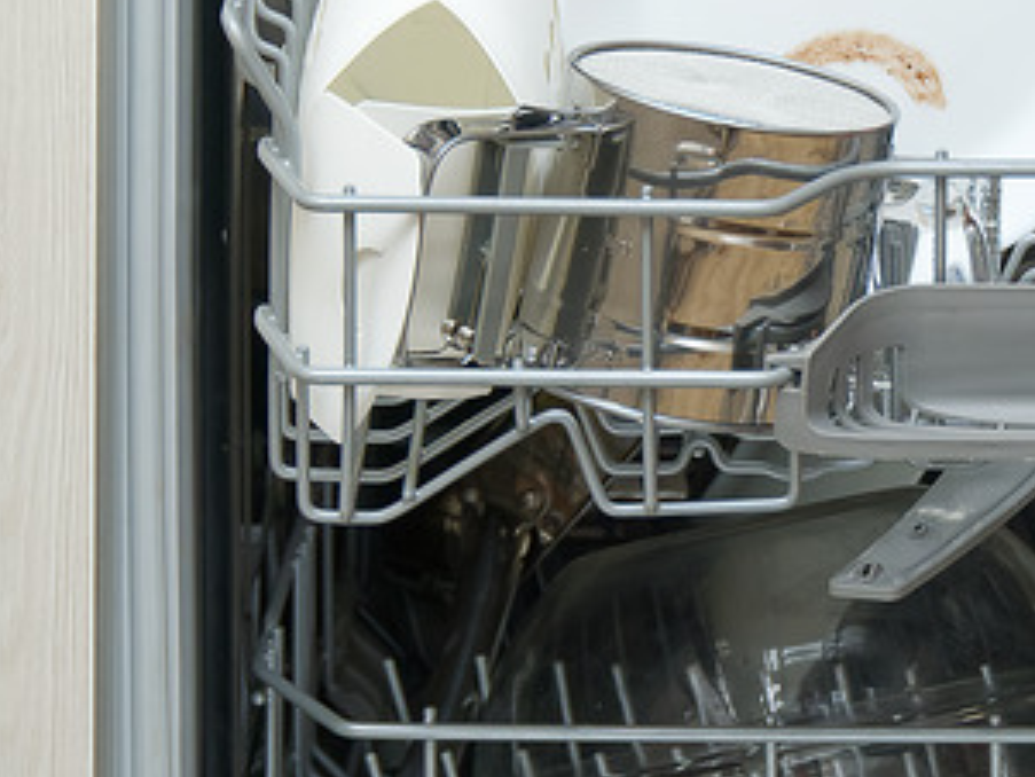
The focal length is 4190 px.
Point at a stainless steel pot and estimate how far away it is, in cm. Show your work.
Position in the image: (744, 221)
Edges: (692, 421), (758, 56)
Size in pixels = √((758 − 692)² + (421 − 56)²) = 371 px
True size ≈ 10.8 cm
Distance from the camera = focal length × true size / size in pixels = 4190 × 10.8 / 371 = 122.0 cm
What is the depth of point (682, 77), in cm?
124.3
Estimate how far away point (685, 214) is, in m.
1.186
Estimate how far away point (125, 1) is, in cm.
127.9
